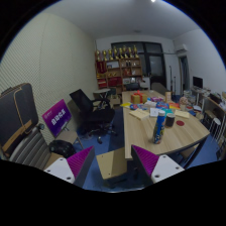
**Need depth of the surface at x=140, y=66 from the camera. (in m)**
3.09 meters.

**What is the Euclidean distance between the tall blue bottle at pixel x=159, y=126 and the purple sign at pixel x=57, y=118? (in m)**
1.44 meters.

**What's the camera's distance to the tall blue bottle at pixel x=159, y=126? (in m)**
0.45 meters.

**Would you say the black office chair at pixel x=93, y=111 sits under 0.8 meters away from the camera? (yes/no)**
No.

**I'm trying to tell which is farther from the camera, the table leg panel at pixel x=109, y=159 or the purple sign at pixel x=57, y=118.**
The purple sign.

